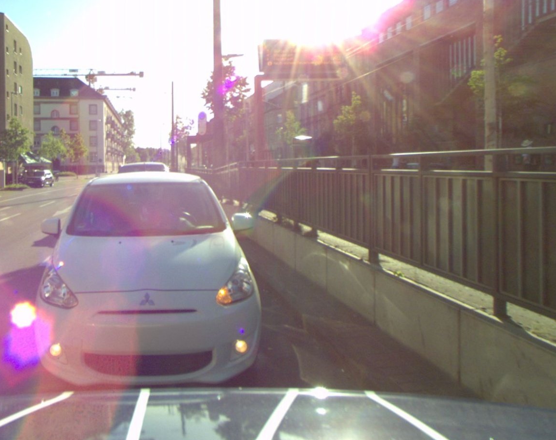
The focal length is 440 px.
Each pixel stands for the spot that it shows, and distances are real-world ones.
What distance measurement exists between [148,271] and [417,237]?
2.01 m

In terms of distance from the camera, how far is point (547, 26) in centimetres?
3787

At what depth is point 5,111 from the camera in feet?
142

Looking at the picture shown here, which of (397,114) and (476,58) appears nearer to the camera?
(476,58)

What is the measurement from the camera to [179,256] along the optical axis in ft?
11.2

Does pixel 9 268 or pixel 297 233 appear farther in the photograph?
pixel 9 268

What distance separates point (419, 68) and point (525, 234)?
4933cm

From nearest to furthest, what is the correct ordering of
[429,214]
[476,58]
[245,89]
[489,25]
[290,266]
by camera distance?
[429,214] → [489,25] → [290,266] → [245,89] → [476,58]

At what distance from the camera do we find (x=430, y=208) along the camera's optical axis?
3.55m

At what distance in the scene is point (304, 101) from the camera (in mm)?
78451

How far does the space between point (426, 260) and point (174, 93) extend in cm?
4177

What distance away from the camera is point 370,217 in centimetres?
441

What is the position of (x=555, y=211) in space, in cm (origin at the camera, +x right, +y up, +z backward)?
(125, 7, -263)

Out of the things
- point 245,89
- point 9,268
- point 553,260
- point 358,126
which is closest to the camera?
point 553,260

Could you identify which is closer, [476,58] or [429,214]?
[429,214]

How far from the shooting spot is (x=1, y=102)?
42.9 m

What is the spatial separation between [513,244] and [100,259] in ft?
8.42

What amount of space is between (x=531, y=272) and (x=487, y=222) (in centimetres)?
39

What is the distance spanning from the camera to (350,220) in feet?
15.5

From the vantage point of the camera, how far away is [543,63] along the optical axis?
117ft

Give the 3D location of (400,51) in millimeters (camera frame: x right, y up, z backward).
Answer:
(12051, 18109, -51132)

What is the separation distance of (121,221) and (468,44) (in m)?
45.6

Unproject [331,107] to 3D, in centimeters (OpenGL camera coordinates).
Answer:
(672, 1645, -6745)
